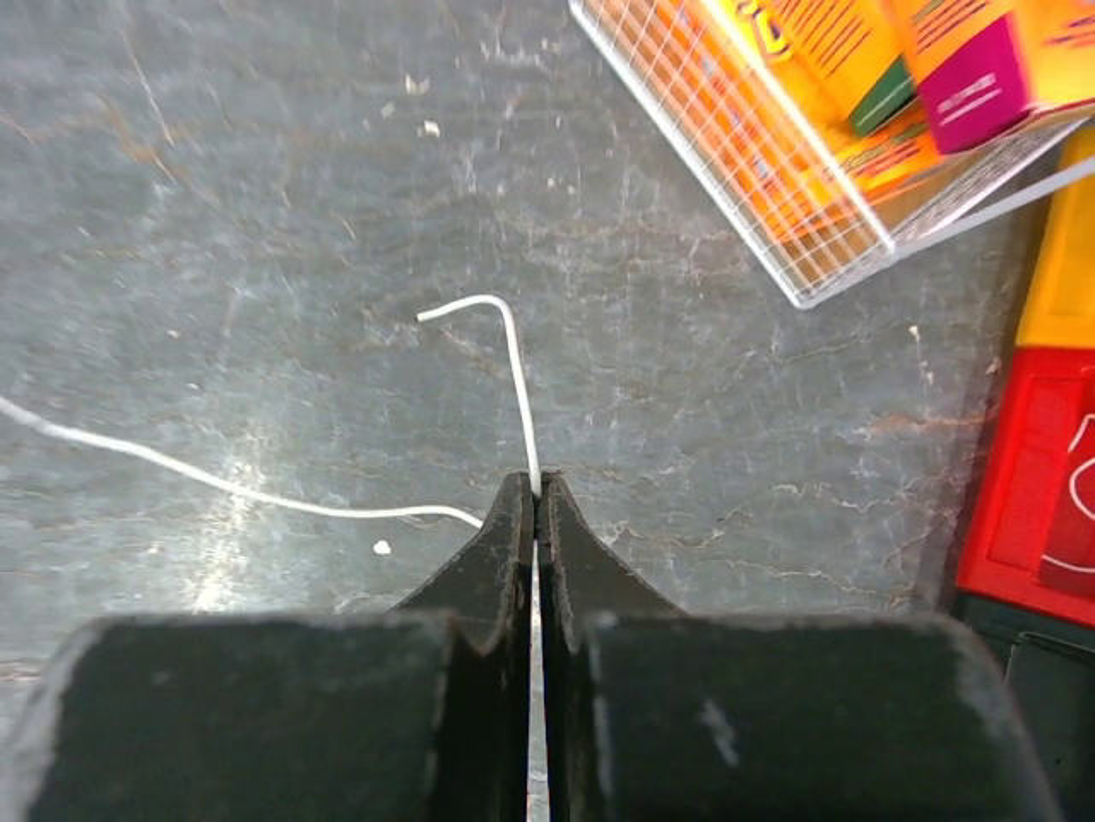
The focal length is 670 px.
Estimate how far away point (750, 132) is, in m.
0.299
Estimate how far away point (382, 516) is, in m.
0.303
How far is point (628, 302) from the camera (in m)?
0.328
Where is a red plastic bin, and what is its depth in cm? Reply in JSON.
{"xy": [1029, 557], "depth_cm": 29.1}
